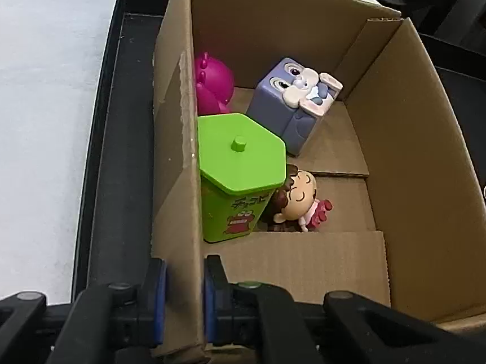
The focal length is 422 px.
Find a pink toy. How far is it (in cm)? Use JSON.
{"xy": [213, 81], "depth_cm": 23.8}
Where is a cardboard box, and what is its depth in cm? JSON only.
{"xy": [416, 140], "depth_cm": 22.1}
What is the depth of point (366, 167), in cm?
26.7
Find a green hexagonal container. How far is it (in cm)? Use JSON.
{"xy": [238, 174], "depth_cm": 19.3}
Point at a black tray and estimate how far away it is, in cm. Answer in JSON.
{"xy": [111, 106], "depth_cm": 28.2}
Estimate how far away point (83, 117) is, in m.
0.277
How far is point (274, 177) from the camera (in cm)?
19.5
